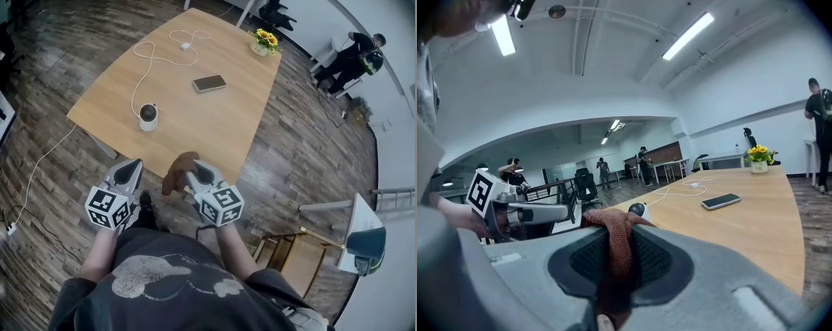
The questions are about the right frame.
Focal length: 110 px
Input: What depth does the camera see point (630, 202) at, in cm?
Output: 67.8 centimeters
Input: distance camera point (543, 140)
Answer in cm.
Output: 481.2 centimeters
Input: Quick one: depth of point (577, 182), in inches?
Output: 102.7 inches
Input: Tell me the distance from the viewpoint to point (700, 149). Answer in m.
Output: 2.990 meters
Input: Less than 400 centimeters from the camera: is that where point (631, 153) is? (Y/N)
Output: N
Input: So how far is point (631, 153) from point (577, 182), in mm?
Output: 3616 millimeters
